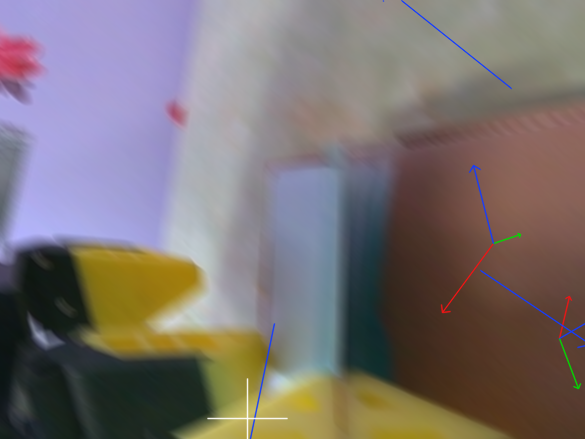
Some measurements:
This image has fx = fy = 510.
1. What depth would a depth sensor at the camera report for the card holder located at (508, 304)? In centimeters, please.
roughly 7.9 centimetres
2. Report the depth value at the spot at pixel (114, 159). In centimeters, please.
roughly 64.8 centimetres
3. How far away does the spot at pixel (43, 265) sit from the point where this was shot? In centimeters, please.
roughly 24.1 centimetres
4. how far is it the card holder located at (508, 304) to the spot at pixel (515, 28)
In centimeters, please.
roughly 5.6 centimetres
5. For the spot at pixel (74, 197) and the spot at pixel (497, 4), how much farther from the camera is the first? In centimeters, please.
roughly 53.5 centimetres
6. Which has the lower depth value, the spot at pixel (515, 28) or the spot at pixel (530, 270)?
the spot at pixel (530, 270)
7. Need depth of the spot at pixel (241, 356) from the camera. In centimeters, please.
roughly 16.6 centimetres
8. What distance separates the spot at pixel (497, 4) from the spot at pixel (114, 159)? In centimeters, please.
roughly 60.7 centimetres
